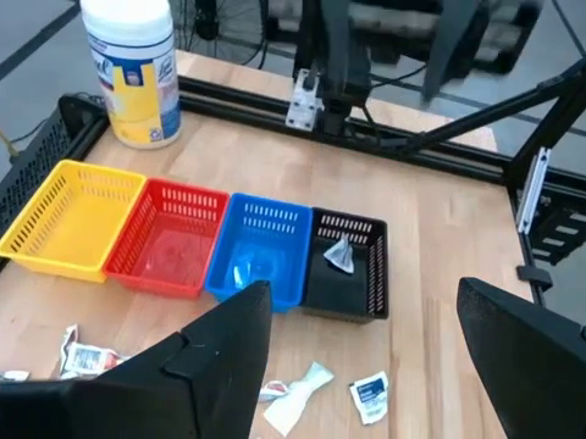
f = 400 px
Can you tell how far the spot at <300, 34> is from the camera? 0.275 meters
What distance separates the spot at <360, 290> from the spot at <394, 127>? 0.366 meters
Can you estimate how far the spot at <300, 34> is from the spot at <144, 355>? 0.258 meters
